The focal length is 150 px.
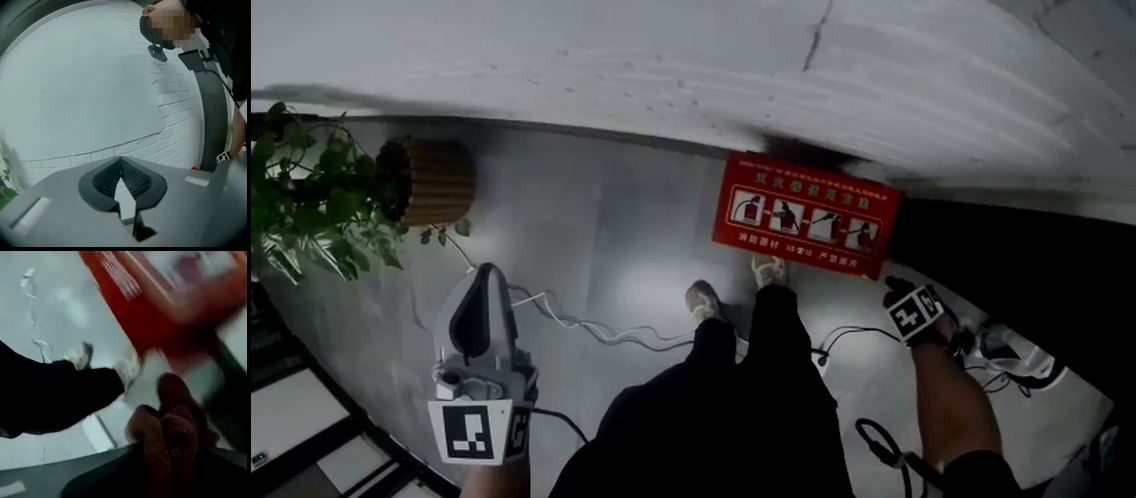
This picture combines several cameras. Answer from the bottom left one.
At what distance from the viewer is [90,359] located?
2.696ft

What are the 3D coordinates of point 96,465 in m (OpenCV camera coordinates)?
(-0.015, 0.042, 0.069)

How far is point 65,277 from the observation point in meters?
1.02

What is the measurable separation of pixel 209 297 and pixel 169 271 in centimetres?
4.4

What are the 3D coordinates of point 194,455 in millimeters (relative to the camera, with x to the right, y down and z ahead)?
(41, 50, 79)

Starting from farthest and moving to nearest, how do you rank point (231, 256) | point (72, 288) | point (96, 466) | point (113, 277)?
point (72, 288) > point (113, 277) > point (231, 256) > point (96, 466)

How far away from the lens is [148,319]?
0.12 metres

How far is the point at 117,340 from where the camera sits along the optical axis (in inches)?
30.73

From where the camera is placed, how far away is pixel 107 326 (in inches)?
32.12

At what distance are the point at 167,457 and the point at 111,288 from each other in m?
0.15

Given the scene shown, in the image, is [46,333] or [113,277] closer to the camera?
[113,277]

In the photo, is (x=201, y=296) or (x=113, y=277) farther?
(x=113, y=277)

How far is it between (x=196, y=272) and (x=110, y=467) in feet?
0.51

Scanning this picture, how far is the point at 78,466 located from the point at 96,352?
0.77 metres

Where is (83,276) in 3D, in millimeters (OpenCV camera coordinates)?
(-300, -639, 959)

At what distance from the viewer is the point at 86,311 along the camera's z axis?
0.89 m

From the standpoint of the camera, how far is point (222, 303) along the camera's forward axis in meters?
0.10

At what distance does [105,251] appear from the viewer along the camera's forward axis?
0.16 m

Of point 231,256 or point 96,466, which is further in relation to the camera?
point 231,256

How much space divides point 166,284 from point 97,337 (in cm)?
74.2

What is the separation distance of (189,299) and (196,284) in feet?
0.05

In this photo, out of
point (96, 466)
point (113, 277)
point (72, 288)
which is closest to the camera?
point (96, 466)

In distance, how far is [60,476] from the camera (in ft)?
0.21
